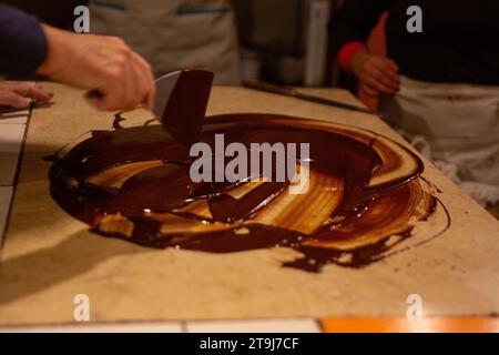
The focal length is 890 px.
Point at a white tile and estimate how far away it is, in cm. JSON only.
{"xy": [255, 326], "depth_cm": 99.7}
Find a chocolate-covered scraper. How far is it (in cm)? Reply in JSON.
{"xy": [183, 102], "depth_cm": 128.6}
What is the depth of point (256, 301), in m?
1.030
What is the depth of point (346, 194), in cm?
126.1
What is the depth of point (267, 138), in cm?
148.3
